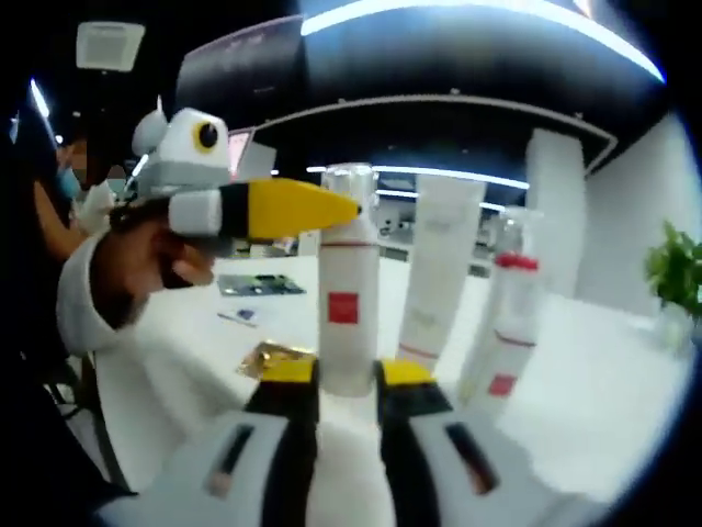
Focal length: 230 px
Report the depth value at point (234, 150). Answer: about 0.630 m
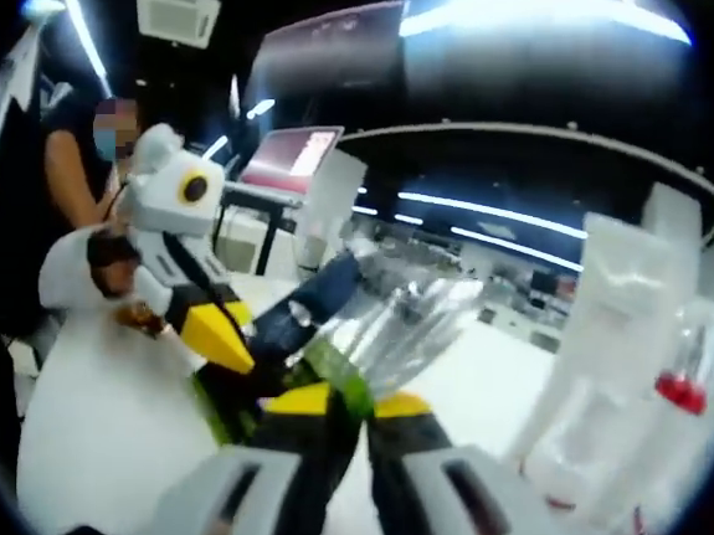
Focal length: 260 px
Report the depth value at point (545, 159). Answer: about 2.353 m
